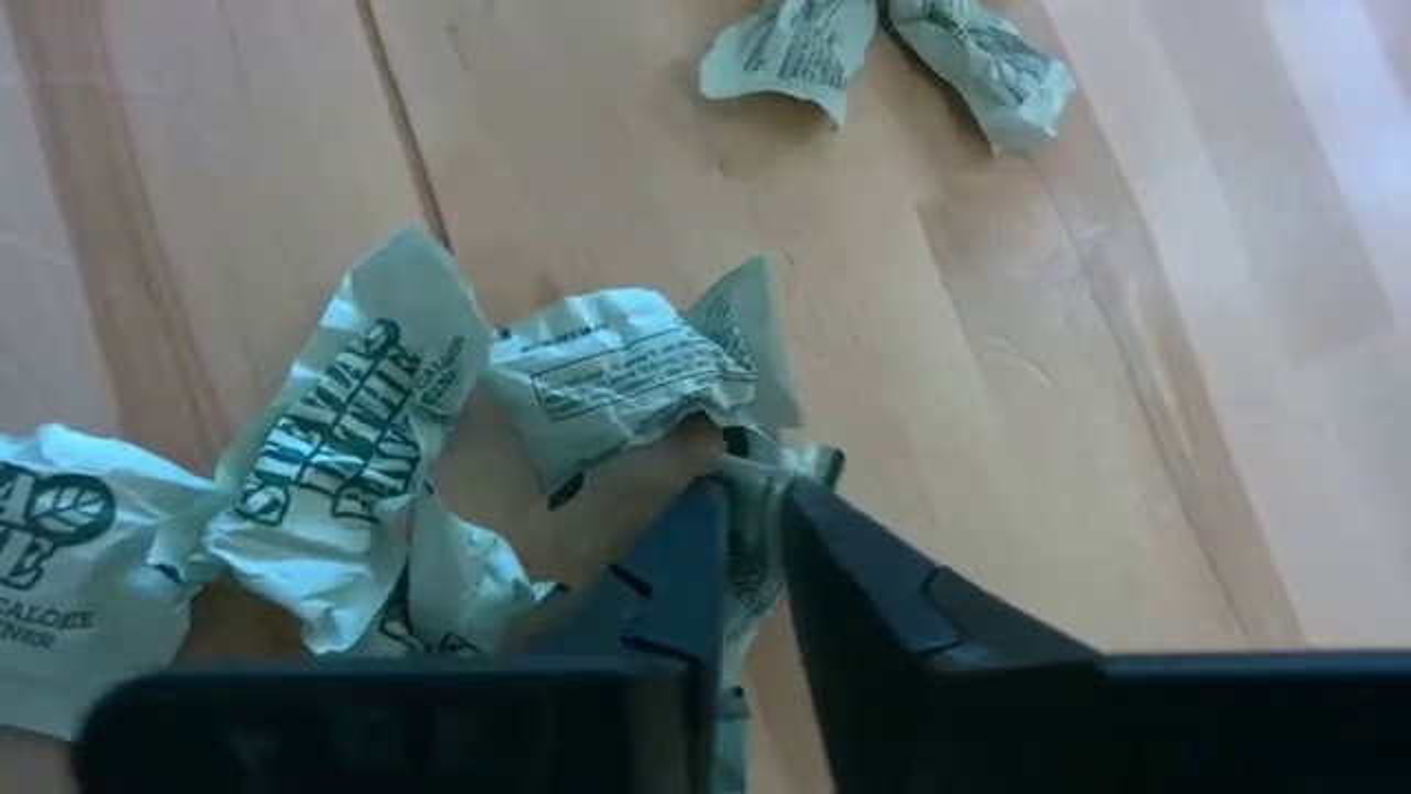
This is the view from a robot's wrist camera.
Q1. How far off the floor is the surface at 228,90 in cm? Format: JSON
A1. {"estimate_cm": 0.0}

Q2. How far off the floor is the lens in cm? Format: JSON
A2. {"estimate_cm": 10.9}

